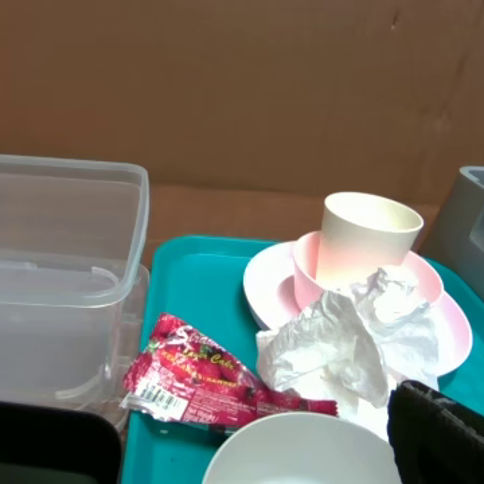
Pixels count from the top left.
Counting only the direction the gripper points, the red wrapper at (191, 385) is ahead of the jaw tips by 142 mm.
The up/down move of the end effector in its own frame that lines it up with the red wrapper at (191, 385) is 134 mm down.
